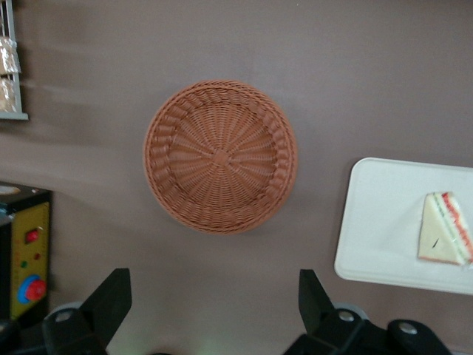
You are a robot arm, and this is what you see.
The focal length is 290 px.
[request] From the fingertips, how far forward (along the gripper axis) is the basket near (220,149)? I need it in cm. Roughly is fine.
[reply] 43
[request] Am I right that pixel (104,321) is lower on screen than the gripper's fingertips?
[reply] Yes
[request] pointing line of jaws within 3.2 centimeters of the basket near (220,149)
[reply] No
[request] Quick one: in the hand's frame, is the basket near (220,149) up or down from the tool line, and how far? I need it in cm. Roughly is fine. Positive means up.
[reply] 5
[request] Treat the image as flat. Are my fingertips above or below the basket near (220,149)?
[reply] Below
